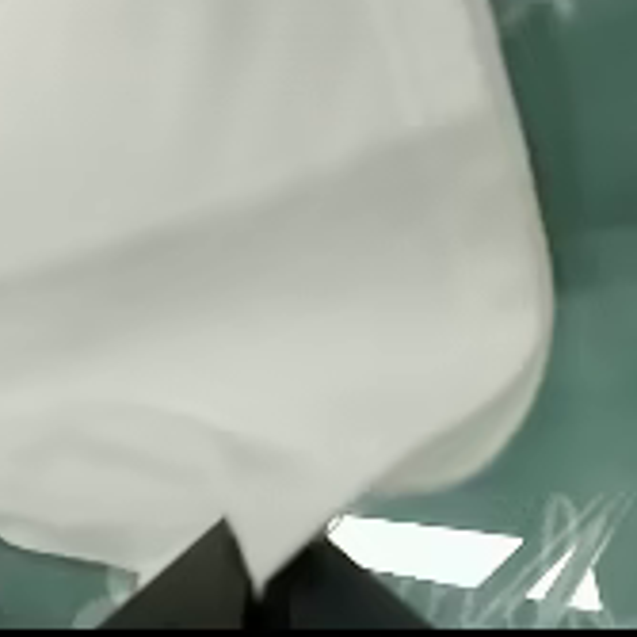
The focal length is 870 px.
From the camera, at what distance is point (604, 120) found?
0.534 feet

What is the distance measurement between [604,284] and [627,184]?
20 millimetres

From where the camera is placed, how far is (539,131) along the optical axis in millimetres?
171

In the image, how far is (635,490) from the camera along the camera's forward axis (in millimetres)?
185

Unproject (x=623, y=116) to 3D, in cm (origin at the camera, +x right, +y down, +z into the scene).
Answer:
(5.3, -3.5, 16.0)

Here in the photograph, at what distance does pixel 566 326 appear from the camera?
0.182 meters

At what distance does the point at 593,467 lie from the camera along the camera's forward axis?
0.188 metres

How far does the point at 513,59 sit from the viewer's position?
0.555ft

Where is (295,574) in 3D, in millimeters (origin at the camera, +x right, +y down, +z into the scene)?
(-4, 45, 151)

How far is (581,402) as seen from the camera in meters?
0.186

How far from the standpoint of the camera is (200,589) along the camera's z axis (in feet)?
0.457

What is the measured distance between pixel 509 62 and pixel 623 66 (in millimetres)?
21

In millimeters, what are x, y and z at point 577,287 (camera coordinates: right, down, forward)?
(51, -6, 178)

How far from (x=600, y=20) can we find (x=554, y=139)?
2.2cm

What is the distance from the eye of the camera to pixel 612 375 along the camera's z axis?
180mm

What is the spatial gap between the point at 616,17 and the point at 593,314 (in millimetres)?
55
